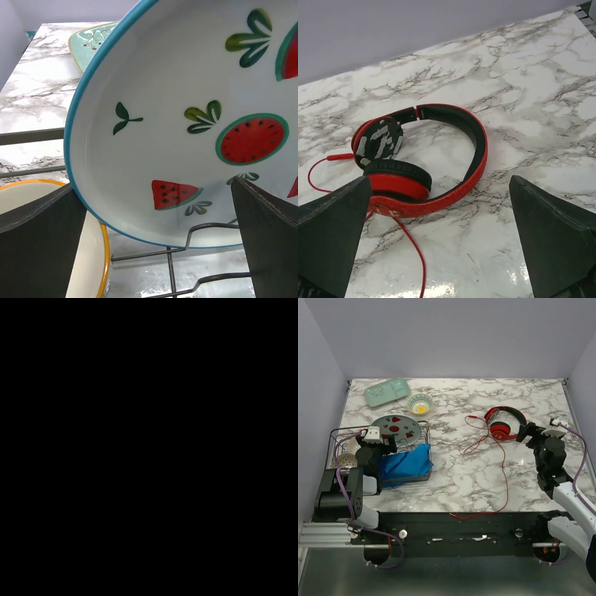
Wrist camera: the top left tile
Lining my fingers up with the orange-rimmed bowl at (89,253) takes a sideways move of 4 centimetres left.
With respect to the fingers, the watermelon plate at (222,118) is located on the right.
